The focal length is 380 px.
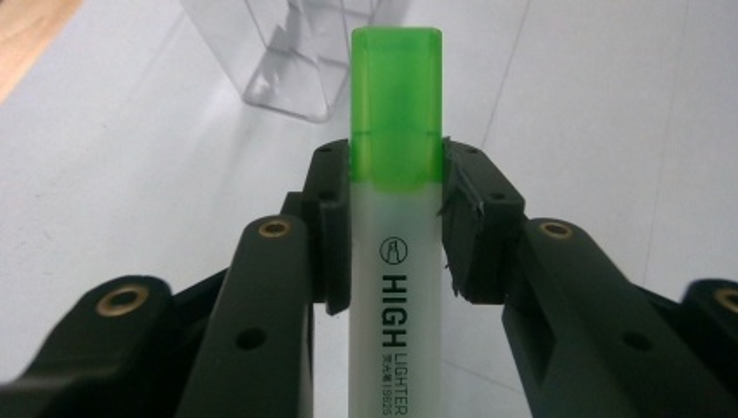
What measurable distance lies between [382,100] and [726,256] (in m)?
0.195

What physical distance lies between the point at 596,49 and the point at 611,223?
0.367ft

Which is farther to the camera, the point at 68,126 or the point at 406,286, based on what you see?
the point at 68,126

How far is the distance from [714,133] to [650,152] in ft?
0.123

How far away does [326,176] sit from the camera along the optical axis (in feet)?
0.307

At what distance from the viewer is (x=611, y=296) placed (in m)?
0.062

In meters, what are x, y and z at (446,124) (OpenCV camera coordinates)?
(0.045, -0.049, 0.218)

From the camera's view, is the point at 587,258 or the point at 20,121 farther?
the point at 20,121

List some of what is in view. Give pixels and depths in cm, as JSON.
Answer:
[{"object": "organizer", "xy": [288, 60], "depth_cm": 23.6}]

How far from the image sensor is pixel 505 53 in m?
0.232

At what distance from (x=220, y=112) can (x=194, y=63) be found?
46mm

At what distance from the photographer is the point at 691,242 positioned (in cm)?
18.5

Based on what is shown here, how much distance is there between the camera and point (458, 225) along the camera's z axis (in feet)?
0.308

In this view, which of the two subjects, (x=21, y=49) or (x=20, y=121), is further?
(x=21, y=49)

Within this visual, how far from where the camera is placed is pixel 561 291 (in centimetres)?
6.3

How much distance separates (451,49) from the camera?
23.6cm

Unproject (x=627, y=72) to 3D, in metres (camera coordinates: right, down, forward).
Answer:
(0.152, -0.081, 0.221)

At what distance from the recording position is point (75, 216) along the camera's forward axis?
0.214 metres
